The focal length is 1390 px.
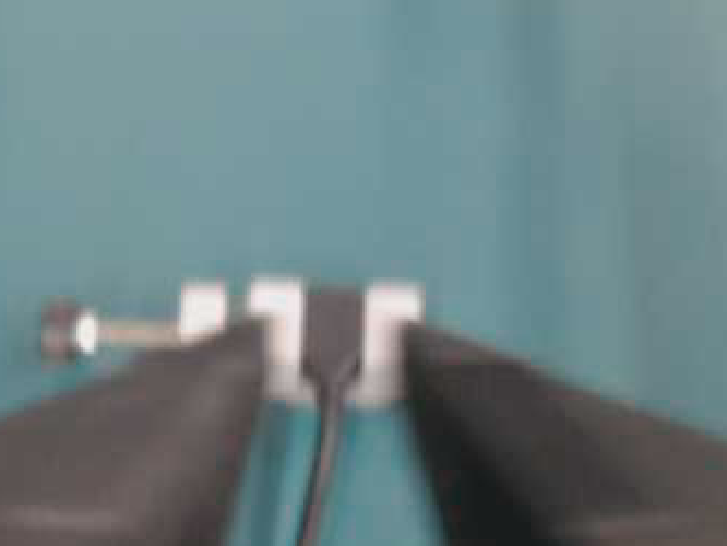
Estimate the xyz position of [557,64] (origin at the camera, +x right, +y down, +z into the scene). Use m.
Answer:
(0.063, -0.068, 0.454)

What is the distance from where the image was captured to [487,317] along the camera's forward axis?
401 mm

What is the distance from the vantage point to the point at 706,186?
43.1 cm

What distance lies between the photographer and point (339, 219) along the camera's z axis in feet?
1.37

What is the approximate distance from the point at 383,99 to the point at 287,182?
4.5 centimetres

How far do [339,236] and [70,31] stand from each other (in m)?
0.12

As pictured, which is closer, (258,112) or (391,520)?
(391,520)

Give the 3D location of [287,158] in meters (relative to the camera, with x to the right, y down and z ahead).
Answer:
(-0.024, -0.035, 0.428)

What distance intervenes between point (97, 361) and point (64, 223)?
49 mm

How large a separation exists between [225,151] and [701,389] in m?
0.16

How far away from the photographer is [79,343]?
37.6 centimetres

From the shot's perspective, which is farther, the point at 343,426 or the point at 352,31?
the point at 352,31

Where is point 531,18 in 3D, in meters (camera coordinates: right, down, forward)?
(0.056, -0.085, 0.465)

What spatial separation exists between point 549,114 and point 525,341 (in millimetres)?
84

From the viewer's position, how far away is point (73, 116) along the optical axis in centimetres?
43.2

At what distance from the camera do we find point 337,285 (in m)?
0.40

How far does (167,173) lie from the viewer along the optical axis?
0.42 metres

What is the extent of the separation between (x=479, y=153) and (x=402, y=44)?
50mm

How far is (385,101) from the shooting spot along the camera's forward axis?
0.44 meters

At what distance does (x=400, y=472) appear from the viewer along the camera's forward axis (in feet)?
1.23
